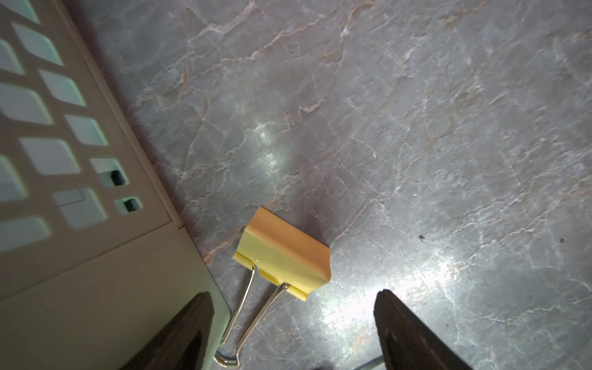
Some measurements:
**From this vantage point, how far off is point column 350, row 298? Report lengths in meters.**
0.133 meters

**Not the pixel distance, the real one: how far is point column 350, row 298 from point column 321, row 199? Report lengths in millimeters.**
63 millimeters

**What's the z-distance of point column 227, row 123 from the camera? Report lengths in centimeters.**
12.4 centimeters

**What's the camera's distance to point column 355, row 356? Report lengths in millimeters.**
136 millimeters

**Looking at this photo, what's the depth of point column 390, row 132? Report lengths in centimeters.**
12.3 centimeters

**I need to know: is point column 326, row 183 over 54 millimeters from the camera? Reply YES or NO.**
YES

